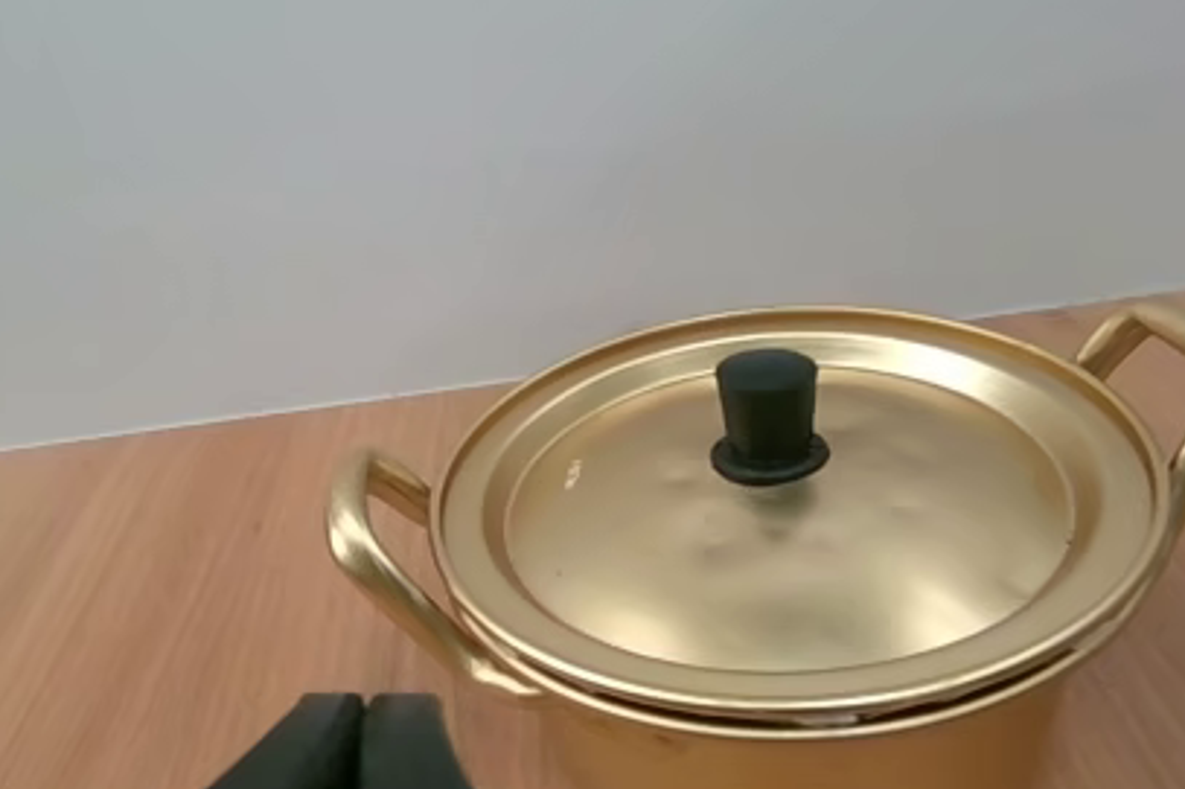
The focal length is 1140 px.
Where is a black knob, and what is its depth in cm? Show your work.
Location: (764, 411)
Endpoints: (770, 347), (770, 484)
Size in the image = 484 - 347 = 137 px
Physical size ≈ 3.2 cm
Depth = focal length × physical size / size in the image = 1140 × 3.2 / 137 = 26.6 cm
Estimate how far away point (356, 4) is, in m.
0.421
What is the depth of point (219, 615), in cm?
38.6
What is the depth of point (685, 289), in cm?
47.7
